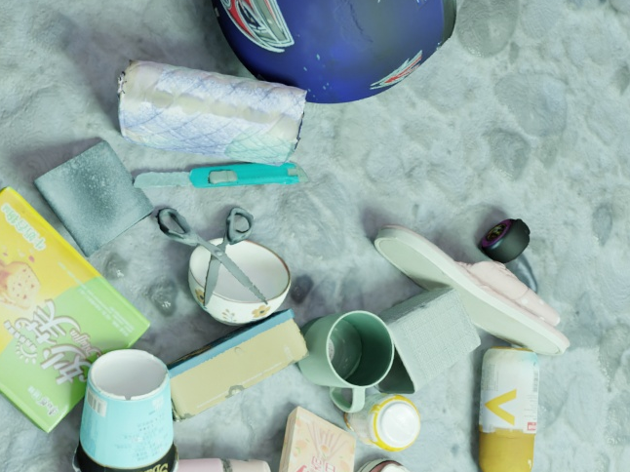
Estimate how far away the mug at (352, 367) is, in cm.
101.3
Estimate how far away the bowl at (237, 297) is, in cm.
99.3
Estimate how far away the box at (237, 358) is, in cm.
98.3
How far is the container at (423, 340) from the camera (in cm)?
105.9
